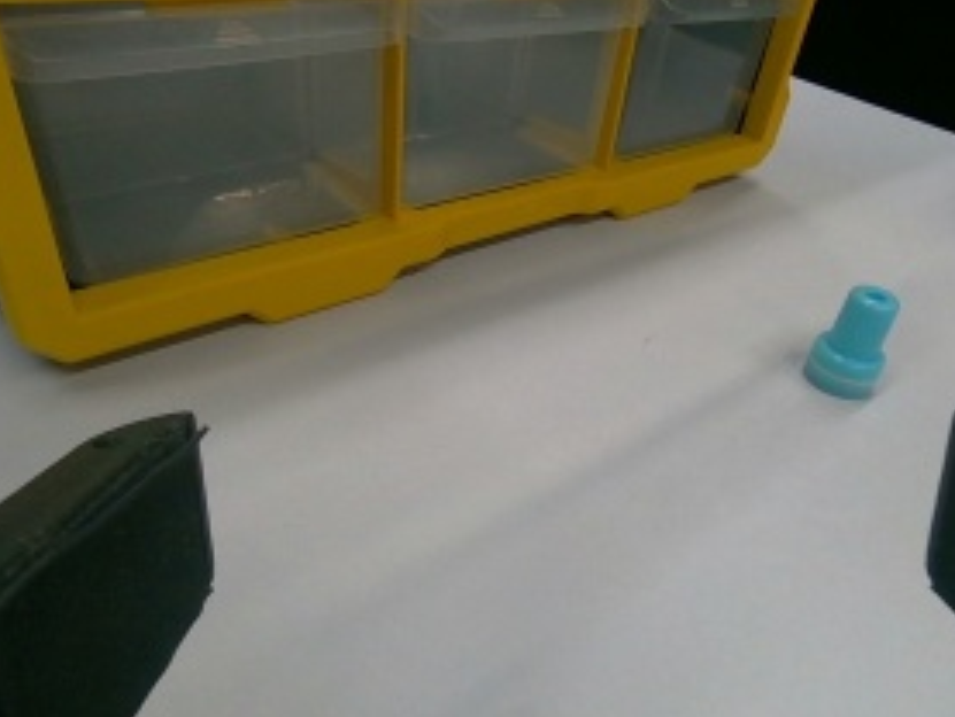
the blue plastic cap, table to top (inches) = 1.4
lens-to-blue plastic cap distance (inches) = 10.7
